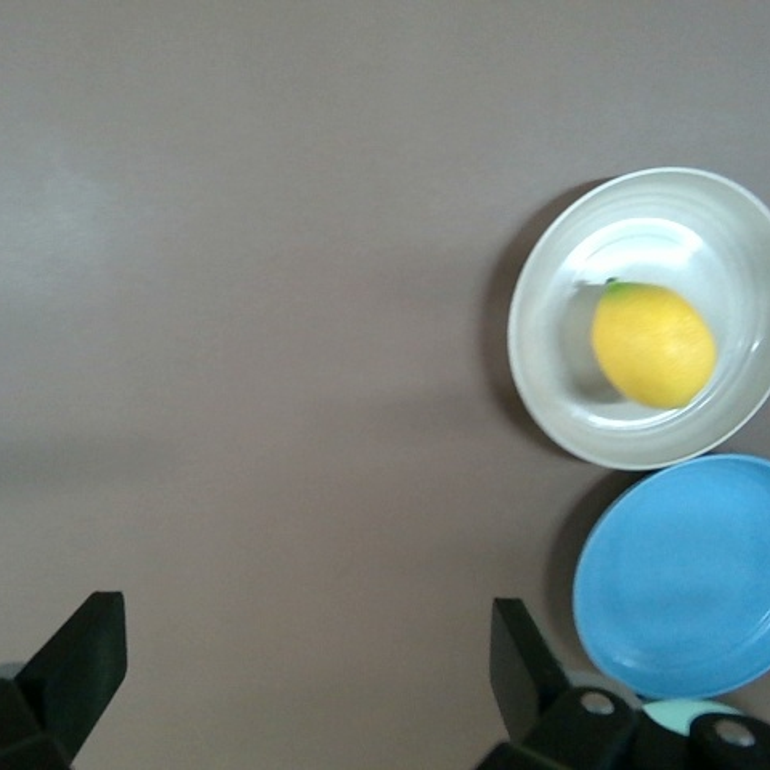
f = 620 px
In tool terms, how much left/right and up/down until the tool tip points at the lemon, in m? A rough figure will do.
Answer:
Right: 0.19 meters and up: 0.07 meters.
In this wrist-cam shot, is the blue plate at pixel <705, 570> on the left or the right side of the fingers?
Answer:
Right.
How much reach is still needed along the approach axis to get level with the blue plate at pixel <705, 570>, in m? A rough figure will do.
Answer:
0.30 meters.
Need depth of the lemon from the camera. [m] A rough figure will do.
Answer:
0.37 meters.
